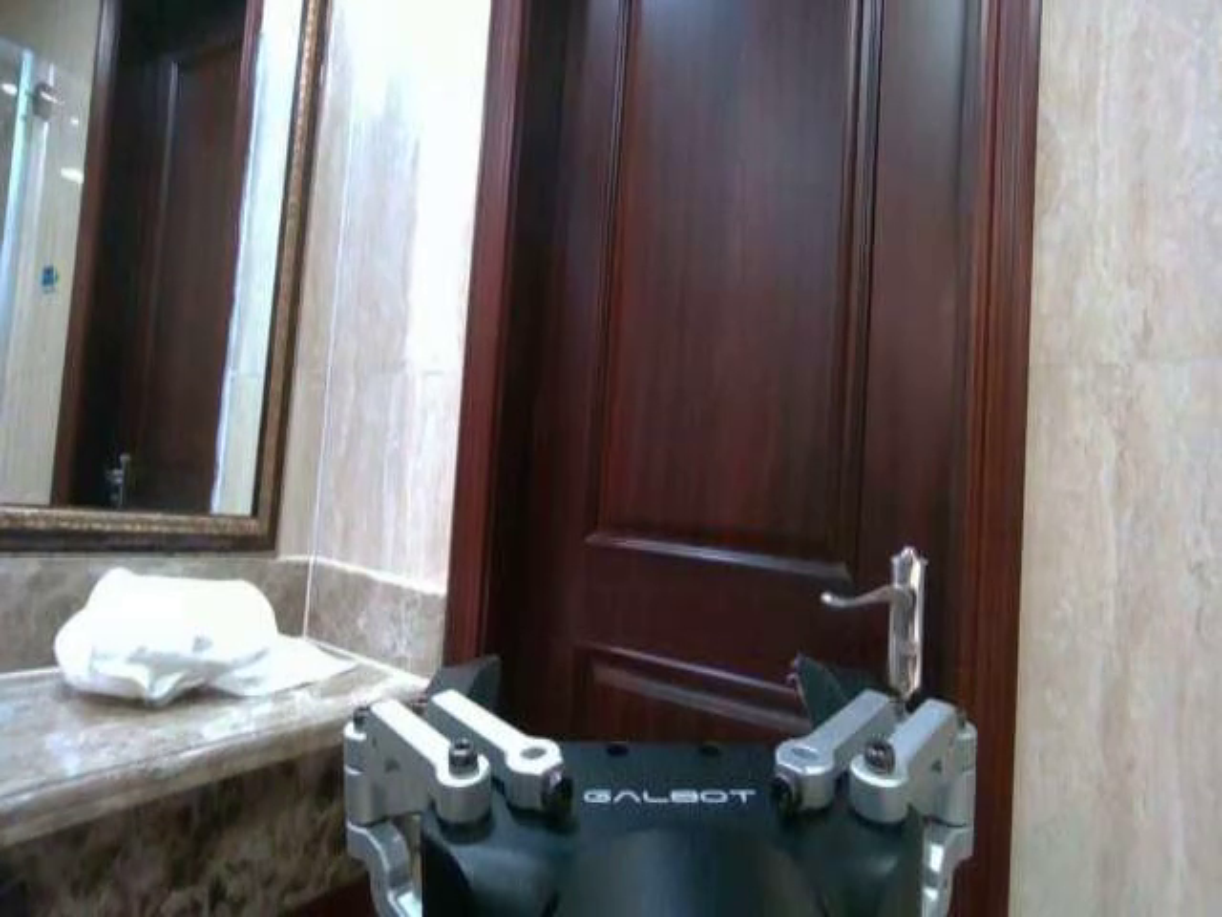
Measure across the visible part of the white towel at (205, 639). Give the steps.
Physical size: about 14.4 cm
Edges: (201, 685), (211, 581)
Size in the image = sqrt((211 - 201)^2 + (685 - 581)^2) = 104 px
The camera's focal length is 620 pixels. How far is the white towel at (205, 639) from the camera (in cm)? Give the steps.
Depth = focal length * physical size / size in the image = 620 * 14.4 / 104 = 85.8 cm
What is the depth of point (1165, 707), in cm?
61.5
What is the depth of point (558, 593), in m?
1.083
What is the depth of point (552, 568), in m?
1.093
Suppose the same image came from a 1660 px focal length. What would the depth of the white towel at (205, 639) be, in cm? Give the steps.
Depth = focal length * physical size / size in the image = 1660 * 14.4 / 104 = 229.8 cm
